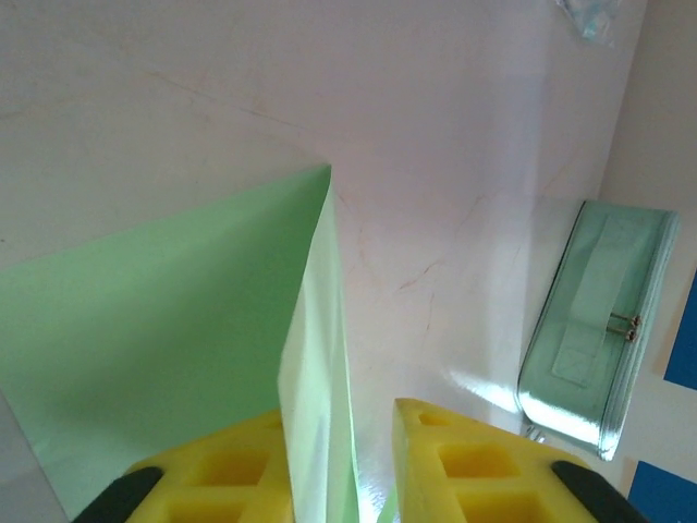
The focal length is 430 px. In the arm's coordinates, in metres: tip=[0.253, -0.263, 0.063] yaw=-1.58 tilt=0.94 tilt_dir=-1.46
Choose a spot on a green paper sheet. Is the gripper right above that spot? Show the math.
Green paper sheet: pixel (144, 335)
Going straight down, the gripper lands at: (220, 352)
Gap right in the image ≈ -0.019 m
Gap up in the image ≈ 0.015 m
Image right, in the arm's axes = (cos(yaw), sin(yaw)) = (cos(-1.58), sin(-1.58)) = (-0.009, -1.000)
Image up, in the arm's axes = (-sin(yaw), cos(yaw)) = (1.000, -0.009)
Move = gap right * image right + gap up * image up = -0.019 * (-0.009, -1.000) + 0.015 * (1.000, -0.009) = (0.015, 0.019) m
Goal = tip + move = (0.253, -0.263) + (0.015, 0.019) = (0.268, -0.244) m
Distance to move = sqrt(0.015^2 + 0.019^2) = 0.024 m
Lined up (within 0.02 m)? 0.024 >= 0.02, so no
